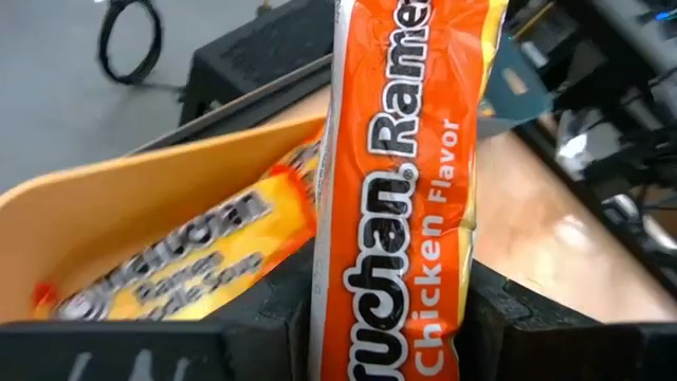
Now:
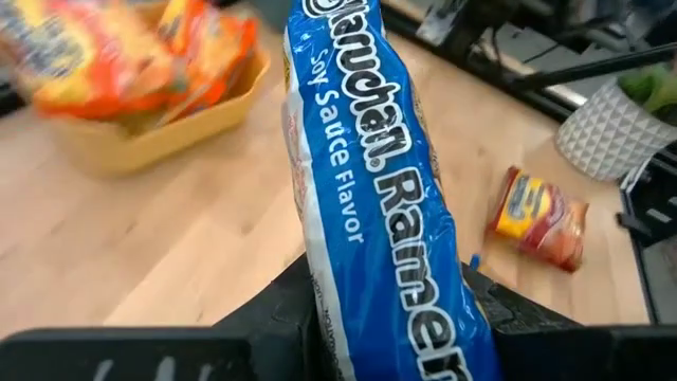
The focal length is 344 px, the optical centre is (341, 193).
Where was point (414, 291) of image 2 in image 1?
moved
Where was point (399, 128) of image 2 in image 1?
moved
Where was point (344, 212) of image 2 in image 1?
moved
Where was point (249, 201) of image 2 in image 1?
out of view
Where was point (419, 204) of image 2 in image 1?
moved
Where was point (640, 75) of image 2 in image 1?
out of view
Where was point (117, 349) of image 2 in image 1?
on the gripper
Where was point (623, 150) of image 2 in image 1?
out of view
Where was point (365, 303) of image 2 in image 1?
moved
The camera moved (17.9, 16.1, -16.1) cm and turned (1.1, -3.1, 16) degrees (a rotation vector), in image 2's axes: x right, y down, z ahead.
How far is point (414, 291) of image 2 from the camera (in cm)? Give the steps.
Match in image 1: it moved, so can't triangulate
Estimated depth ~ 6.0 cm
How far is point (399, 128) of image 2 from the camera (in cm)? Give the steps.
Match in image 1: it moved, so can't triangulate
Estimated depth ~ 7.0 cm
